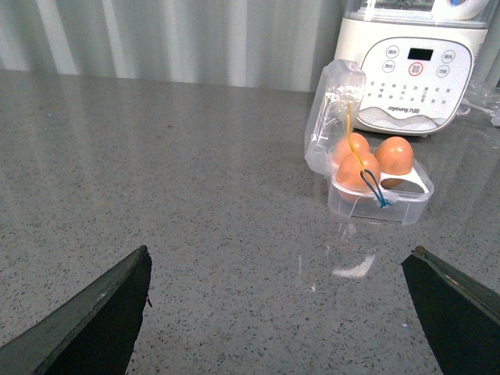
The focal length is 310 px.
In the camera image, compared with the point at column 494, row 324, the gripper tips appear higher.
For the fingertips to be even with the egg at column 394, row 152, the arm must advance 23.9 centimeters.
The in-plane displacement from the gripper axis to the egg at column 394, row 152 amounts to 15.1 centimeters to the right and 6.4 centimeters down.
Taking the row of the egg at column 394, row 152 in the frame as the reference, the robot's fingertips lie below it.
